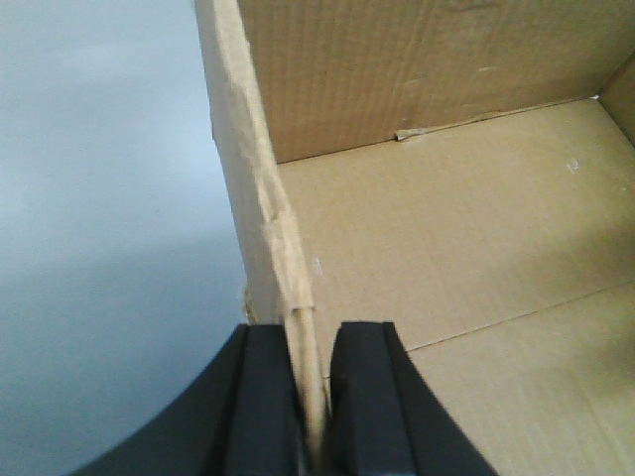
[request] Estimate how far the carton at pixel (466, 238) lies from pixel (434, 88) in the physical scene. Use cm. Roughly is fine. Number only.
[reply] 10
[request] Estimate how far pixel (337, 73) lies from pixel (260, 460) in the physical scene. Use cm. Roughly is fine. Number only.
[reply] 25
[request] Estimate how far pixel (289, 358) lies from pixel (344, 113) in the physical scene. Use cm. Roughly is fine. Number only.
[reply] 25
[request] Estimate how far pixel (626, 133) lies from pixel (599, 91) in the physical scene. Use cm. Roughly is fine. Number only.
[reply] 4
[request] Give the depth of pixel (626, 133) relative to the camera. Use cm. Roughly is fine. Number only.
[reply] 38
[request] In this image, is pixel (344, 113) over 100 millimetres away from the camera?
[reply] Yes.
